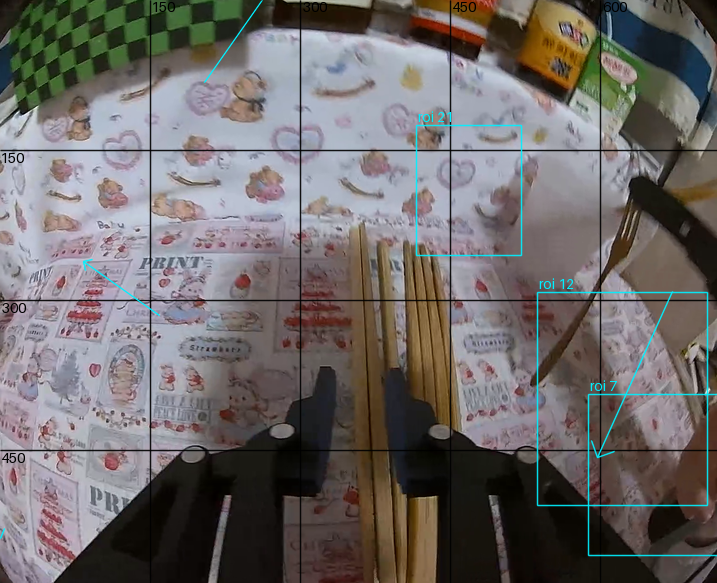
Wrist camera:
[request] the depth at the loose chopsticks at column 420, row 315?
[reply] 18.6 cm
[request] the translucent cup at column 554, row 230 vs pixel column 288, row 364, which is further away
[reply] the translucent cup at column 554, row 230
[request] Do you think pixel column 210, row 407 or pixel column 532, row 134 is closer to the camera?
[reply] pixel column 210, row 407
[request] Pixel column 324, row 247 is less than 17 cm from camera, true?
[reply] no
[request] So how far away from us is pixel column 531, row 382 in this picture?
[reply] 17.0 cm
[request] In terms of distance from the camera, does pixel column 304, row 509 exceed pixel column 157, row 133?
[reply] no
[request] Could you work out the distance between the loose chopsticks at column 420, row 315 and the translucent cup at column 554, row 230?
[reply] 13.8 cm
